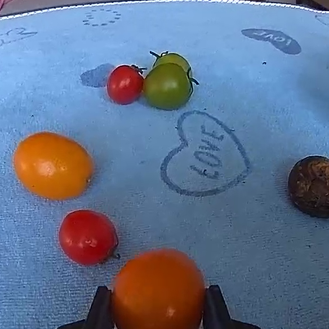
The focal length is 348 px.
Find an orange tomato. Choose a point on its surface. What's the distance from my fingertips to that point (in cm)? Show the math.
Where the fingertips would meet: at (157, 298), depth ≈ 13.1 cm
Orange tomato: at (158, 301), depth ≈ 10.5 cm
Forward = object depth - fingertip depth = 10.5 - 13.1 = -2.6 cm
Right of the fingertips ≈ 0.0 cm
Down from the fingertips ≈ -0.6 cm
Distance = sqrt(forward^2 + right^2 + down^2) = sqrt((-2.6)^2 + 0.0^2 + (-0.6)^2) = 2.7 cm
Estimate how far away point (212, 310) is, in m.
0.105
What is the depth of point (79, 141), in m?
0.221
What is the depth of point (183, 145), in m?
0.223
